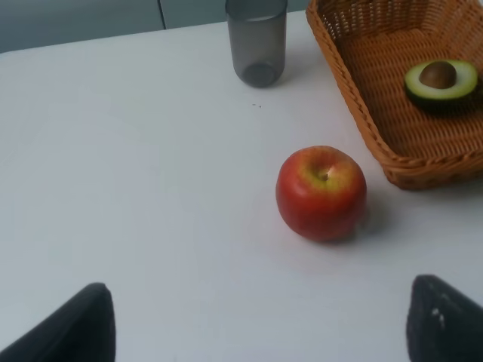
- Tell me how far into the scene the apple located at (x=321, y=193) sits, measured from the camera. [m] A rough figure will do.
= 0.39
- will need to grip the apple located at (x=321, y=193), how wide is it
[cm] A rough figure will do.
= 8
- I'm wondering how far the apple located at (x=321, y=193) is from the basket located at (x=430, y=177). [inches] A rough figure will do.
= 4
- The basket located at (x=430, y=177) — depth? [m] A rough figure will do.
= 0.42
